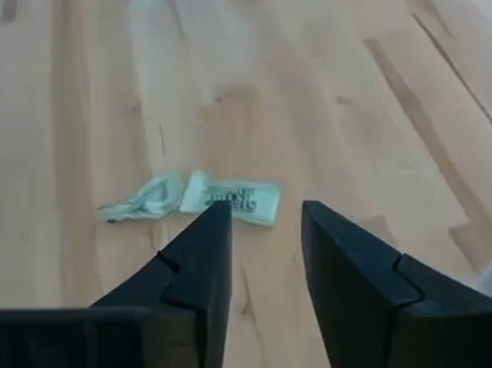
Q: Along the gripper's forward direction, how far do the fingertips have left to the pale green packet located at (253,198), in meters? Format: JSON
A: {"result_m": 0.149}
